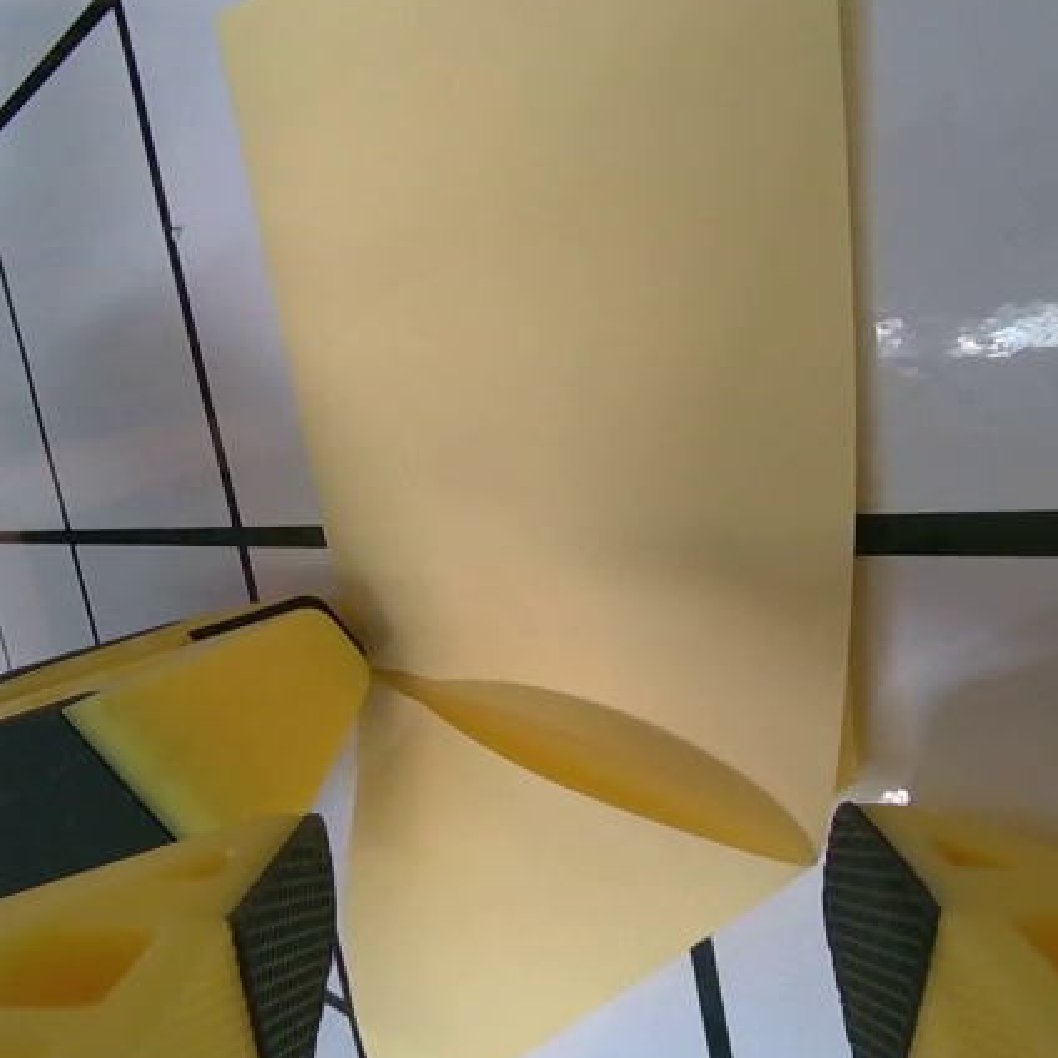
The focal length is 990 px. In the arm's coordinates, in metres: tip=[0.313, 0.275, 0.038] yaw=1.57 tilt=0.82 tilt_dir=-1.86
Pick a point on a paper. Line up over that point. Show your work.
Paper: pixel (545, 131)
Spot straight below the gripper: (739, 764)
Offset right in the image ≈ -0.026 m
Offset up in the image ≈ 0.068 m
Image right, in the arm's axes = (cos(yaw), sin(yaw)) = (cos(1.57), sin(1.57)) = (0.001, 1.000)
Image up, in the arm's axes = (-sin(yaw), cos(yaw)) = (-1.000, 0.001)
Move = offset right × image right + offset up × image up = -0.026 × (0.001, 1.000) + 0.068 × (-1.000, 0.001) = (-0.068, -0.026) m
Goal = tip + move = (0.313, 0.275) + (-0.068, -0.026) = (0.245, 0.249) m
Length of the move = √((-0.068)² + (-0.026)²) = 0.073 m
Lined up to begin with (within 0.02 m)? 0.073 ≥ 0.02, so no
